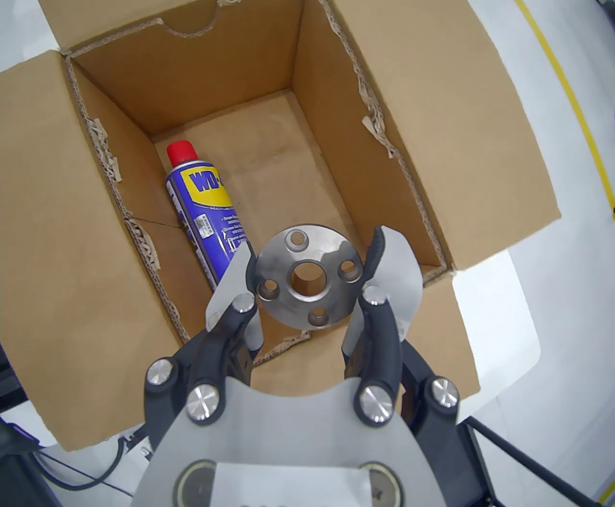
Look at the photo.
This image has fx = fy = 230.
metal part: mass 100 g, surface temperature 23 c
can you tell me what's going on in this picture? a robot gripper is holding a round metal part with holes in it over an open cardboard box that has a spray can inside.
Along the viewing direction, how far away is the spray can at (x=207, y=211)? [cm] 26 centimetres.
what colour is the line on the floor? yellow
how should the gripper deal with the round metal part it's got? keep a firm grip on its outer edge and lower it gently so it doesn't hit the can.
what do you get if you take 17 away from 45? 28
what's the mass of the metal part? 100 g
